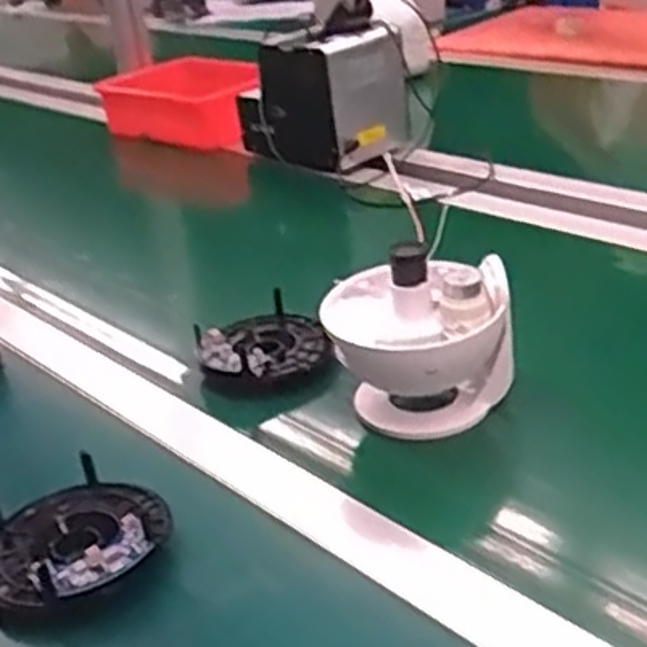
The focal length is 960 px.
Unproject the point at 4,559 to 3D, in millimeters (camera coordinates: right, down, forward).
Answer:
(-175, 129, 536)

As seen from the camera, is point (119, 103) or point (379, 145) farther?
point (119, 103)

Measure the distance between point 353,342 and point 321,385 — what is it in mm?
109

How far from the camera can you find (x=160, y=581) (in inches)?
20.05

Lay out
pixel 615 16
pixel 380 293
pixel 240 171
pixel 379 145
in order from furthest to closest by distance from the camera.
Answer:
1. pixel 615 16
2. pixel 240 171
3. pixel 379 145
4. pixel 380 293

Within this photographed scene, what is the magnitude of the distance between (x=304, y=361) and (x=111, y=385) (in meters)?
0.815

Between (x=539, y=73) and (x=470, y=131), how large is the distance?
17.3 cm

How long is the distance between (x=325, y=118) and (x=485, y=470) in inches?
24.19

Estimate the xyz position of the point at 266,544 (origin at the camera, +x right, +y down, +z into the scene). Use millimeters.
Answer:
(-30, 116, 507)

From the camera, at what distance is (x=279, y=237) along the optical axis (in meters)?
1.203

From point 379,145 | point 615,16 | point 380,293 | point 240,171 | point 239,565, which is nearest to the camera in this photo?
point 239,565

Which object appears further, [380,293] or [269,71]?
[269,71]

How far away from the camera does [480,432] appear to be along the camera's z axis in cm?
66.1

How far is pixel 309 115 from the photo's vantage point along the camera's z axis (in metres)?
1.177

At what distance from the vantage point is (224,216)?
1.298 metres

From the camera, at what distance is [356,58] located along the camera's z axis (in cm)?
113.0

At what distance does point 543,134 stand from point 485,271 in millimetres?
1388

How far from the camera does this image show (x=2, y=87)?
179.7 cm

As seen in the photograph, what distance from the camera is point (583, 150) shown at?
192.7 cm

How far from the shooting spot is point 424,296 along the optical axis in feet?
2.037

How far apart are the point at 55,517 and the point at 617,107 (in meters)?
1.617

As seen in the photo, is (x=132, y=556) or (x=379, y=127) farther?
(x=379, y=127)

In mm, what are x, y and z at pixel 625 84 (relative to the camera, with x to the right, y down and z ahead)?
(602, -477, 1883)
